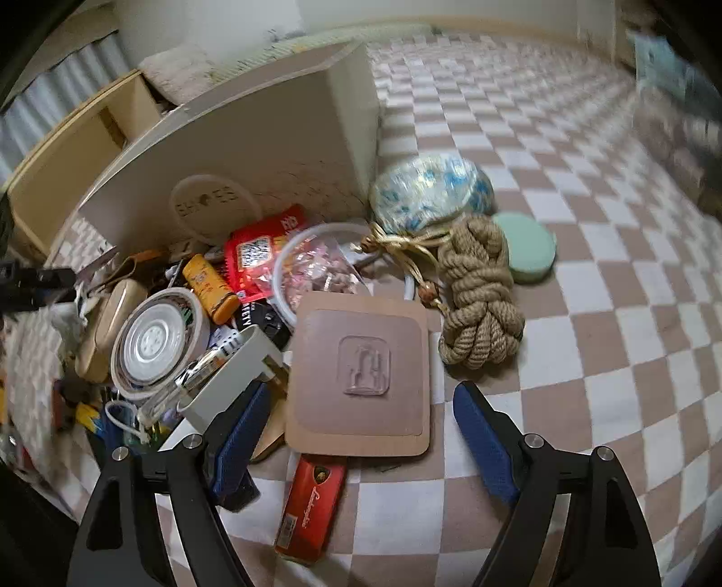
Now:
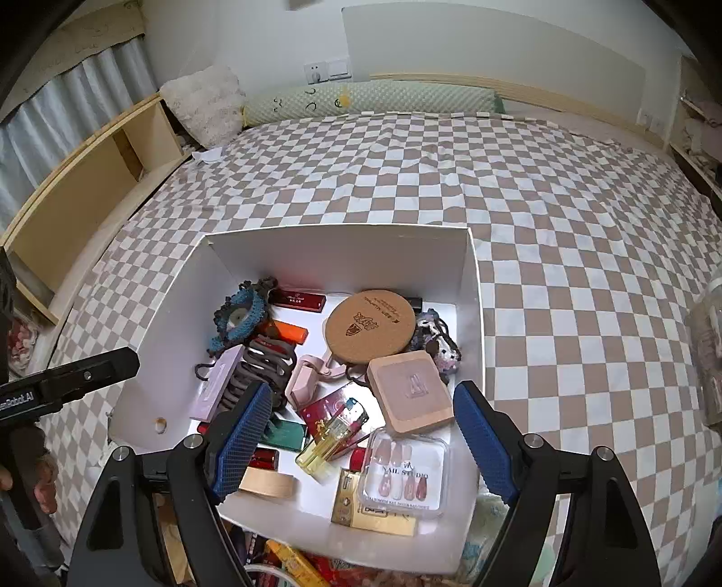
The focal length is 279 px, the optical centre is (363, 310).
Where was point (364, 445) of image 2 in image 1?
hidden
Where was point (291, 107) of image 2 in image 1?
[254, 63]
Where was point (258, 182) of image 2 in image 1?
hidden
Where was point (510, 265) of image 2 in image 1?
[427, 88]
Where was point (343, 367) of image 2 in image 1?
hidden
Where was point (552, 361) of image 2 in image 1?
[471, 119]
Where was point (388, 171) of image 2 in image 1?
hidden
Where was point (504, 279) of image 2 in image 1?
[422, 94]
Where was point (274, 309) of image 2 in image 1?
hidden
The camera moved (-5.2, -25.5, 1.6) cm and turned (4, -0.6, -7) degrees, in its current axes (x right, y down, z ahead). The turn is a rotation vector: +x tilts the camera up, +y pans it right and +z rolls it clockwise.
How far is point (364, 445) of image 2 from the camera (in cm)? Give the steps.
Same point in image 1: hidden, so can't triangulate
Depth ≈ 22.7 cm
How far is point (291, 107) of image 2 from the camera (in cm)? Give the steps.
Same point in image 1: (254, 63)
Lens distortion: too large to triangulate
Depth ≈ 74.8 cm
